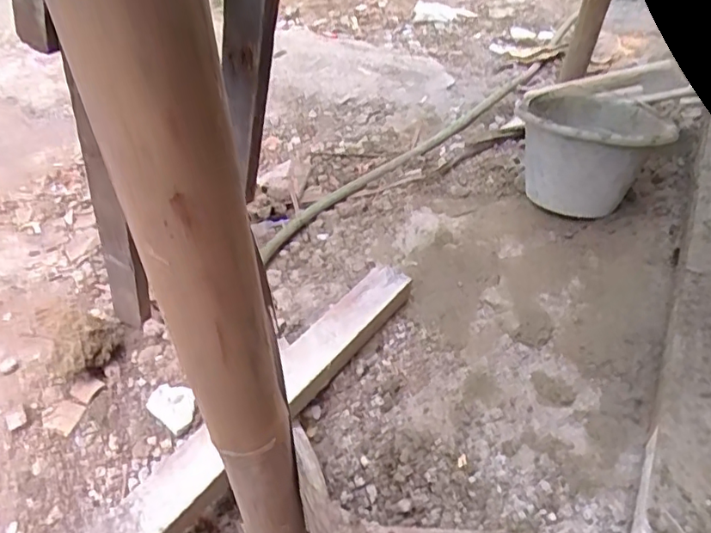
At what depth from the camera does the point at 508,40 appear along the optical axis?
1694 millimetres

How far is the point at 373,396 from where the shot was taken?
2.655ft

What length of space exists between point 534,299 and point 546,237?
0.159m

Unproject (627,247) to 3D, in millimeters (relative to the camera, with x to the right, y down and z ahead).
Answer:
(440, -31, 923)

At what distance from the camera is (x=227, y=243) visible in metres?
0.288

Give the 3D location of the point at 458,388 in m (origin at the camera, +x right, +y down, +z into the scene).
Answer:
(0.141, 0.167, 0.780)

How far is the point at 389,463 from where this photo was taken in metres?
0.749

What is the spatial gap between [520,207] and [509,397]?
41.3cm

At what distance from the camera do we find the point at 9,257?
115.0 cm

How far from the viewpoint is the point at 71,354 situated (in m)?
0.888

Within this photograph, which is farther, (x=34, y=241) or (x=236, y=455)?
(x=34, y=241)

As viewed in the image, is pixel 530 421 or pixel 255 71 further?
pixel 255 71

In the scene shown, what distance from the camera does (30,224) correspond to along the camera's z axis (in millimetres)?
1222

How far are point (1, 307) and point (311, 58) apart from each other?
0.896 m

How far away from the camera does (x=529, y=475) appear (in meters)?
0.681

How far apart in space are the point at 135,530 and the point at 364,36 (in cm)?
145.8

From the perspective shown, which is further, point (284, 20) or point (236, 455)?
point (284, 20)

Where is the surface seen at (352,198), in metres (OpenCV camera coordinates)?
(-0.005, -0.138, 1.147)

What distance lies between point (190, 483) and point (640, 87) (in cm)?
105.7

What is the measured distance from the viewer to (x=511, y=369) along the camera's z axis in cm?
77.7

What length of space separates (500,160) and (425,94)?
29.2cm

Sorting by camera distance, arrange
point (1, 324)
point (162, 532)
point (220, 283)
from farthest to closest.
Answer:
point (1, 324)
point (162, 532)
point (220, 283)

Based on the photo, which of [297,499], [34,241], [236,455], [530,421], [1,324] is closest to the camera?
[236,455]
